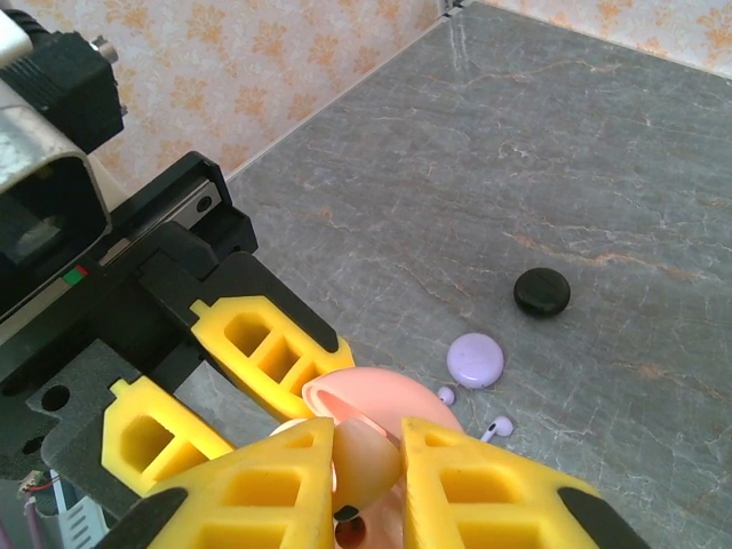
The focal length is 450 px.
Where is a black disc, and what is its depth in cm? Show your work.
Position in the image: (540, 293)
Edge pixels: (514, 293), (570, 293)
Span in the image = 570 - 514 = 56 px
Actual span ≈ 4.8 cm
Depth = focal length × actual span / span in the image = 450 × 4.8 / 56 = 38.6 cm
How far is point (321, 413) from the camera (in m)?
0.101
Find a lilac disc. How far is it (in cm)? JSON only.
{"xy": [475, 360], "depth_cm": 38.8}
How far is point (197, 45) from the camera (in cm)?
60.3
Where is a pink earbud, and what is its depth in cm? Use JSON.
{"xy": [376, 459], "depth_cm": 9.0}
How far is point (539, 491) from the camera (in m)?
0.063
